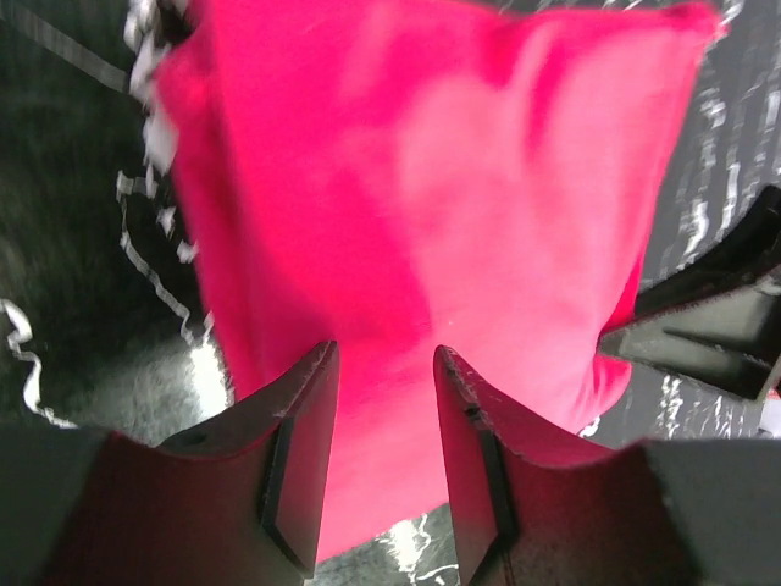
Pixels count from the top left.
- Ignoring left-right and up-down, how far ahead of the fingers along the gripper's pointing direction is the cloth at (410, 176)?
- 4.5 cm.
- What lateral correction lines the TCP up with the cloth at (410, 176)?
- Right: 0.7 cm.
